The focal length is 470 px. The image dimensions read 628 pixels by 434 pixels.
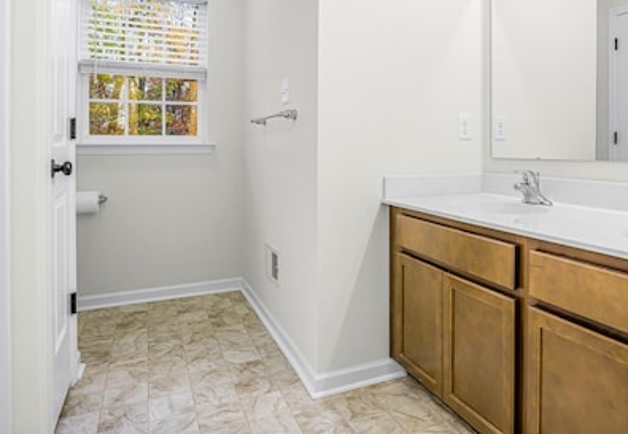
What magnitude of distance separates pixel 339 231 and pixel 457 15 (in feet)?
3.89

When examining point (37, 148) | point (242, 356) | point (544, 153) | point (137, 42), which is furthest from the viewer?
point (137, 42)

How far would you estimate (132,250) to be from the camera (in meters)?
3.32

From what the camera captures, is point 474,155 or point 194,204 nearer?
point 474,155

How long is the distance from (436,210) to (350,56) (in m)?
0.77

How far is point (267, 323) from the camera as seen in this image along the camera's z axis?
112 inches

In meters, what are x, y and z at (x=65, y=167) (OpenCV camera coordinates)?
(-0.89, -0.19, 1.79)

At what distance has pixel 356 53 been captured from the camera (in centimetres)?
195

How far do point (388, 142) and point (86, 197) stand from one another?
78.5 inches

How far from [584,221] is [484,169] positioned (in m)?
0.85

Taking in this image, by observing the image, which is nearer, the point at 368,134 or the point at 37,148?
the point at 37,148

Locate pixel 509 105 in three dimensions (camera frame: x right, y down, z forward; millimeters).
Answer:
(927, -527, 2078)

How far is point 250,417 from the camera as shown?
77.3 inches

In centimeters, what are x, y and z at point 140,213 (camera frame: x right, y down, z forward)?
(-115, -4, 332)

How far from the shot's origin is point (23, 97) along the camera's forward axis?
55.5 inches

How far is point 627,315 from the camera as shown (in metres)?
1.04

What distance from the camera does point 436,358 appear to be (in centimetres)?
184

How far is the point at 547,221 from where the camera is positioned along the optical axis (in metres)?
1.46

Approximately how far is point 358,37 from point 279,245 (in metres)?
1.20

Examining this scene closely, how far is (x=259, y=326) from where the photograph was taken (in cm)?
287

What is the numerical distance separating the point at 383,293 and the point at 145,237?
188cm

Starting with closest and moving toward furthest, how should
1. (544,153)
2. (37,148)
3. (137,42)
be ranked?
1. (37,148)
2. (544,153)
3. (137,42)

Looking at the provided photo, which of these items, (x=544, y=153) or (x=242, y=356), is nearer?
(x=544, y=153)
